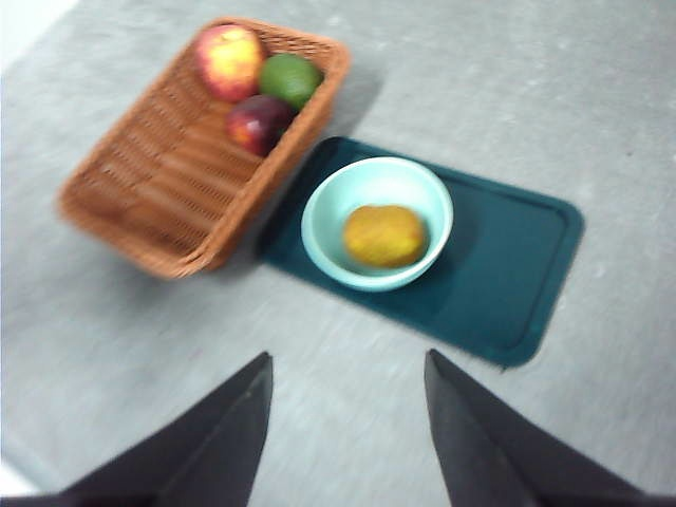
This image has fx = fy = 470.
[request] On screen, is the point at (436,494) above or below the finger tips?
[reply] below
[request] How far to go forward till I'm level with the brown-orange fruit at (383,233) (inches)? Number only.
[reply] 10.7
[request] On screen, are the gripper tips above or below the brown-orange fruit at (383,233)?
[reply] below
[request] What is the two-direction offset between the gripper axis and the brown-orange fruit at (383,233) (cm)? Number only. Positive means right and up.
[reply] 3.1, -5.7
